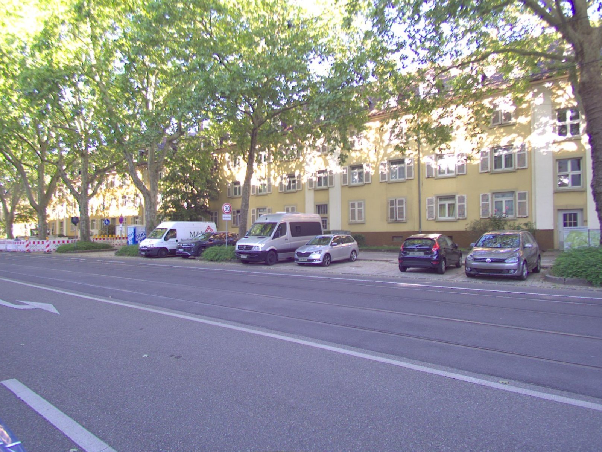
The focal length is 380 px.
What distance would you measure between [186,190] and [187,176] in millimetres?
6147

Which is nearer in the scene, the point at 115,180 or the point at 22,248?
the point at 22,248

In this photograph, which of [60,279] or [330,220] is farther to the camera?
[330,220]

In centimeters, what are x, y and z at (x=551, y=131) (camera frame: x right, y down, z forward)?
(1471, -544, 2300)

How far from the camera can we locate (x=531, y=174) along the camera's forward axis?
23.7 meters

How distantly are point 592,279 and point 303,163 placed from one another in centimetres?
2488

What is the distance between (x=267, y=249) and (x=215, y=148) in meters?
18.9

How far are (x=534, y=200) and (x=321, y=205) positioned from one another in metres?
15.2

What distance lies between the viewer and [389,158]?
28952 millimetres

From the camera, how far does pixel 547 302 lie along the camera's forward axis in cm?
776

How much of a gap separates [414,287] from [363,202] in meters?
20.5

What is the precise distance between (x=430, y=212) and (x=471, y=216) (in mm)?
2681

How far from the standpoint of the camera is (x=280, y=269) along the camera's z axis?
17.2m

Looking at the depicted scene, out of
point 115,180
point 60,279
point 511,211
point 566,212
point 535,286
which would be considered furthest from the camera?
point 115,180

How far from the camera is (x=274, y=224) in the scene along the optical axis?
19.0m

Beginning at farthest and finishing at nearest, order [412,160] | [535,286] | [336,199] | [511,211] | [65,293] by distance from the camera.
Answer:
[336,199] > [412,160] > [511,211] > [535,286] > [65,293]

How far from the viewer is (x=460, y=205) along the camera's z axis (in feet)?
85.1

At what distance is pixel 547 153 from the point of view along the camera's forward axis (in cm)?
2309

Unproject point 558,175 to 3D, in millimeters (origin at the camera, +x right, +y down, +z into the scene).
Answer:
(15118, -2885, 22984)

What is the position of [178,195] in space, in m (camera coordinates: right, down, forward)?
(-12.34, -3.00, 37.06)

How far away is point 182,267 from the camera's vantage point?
57.2 ft

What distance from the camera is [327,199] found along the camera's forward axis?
1260 inches

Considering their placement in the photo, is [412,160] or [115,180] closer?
[412,160]
